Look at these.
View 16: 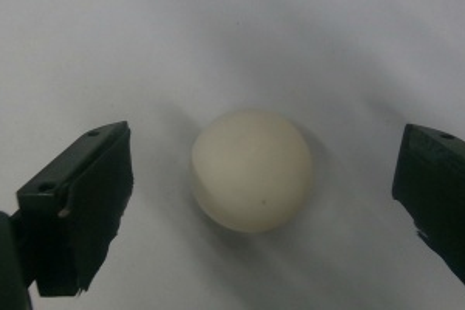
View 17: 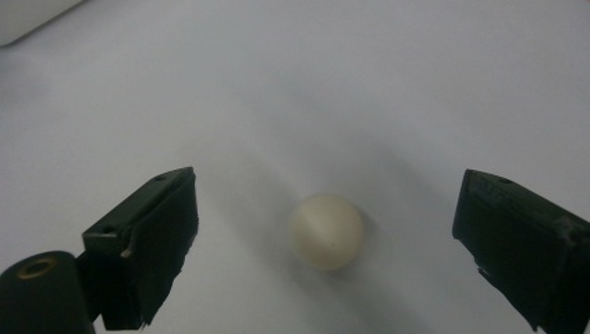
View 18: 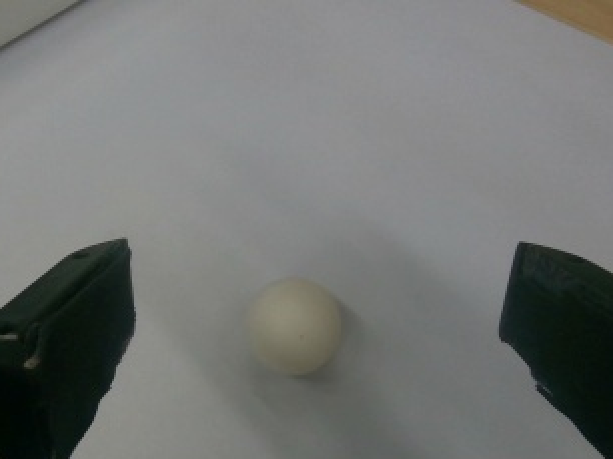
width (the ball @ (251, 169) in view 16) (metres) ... 0.04
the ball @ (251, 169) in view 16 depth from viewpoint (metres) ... 0.10
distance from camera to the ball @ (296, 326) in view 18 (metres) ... 0.17
